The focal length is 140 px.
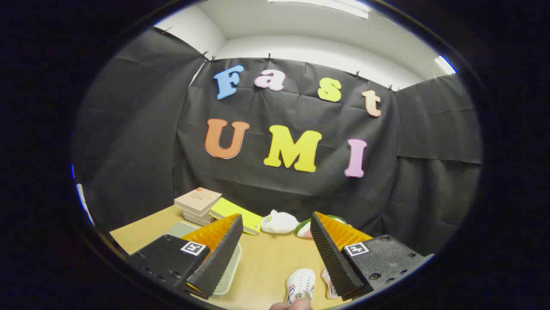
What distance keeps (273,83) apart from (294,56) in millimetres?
376

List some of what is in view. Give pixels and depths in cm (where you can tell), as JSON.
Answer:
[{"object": "pale green storage box", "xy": [225, 269]}, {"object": "wooden table", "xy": [266, 258], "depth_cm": 39.4}, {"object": "white plush toy", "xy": [279, 221], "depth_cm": 59.4}, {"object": "yellow-green book", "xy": [233, 209], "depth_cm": 62.2}, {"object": "white shoe", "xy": [300, 284]}]

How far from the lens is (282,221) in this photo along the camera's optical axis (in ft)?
1.971

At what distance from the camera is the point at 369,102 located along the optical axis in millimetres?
794

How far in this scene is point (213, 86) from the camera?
0.837 meters

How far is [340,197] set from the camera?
0.846 m

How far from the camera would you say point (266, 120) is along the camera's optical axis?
83.7 centimetres

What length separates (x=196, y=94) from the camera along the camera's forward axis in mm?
835

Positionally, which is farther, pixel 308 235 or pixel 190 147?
pixel 190 147

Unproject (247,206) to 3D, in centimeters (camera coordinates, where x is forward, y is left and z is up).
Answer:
(85.3, 20.7, -36.0)

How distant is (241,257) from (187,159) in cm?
81.7

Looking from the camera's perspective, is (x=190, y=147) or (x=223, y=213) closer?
(x=223, y=213)

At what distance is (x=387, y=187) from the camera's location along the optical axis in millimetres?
814

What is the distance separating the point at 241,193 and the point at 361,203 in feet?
2.820

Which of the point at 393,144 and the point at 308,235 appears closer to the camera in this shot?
the point at 308,235

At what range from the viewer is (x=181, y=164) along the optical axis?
0.859m

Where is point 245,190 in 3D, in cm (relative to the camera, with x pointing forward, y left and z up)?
(85.4, 21.5, -23.6)

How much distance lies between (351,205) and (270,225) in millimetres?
621
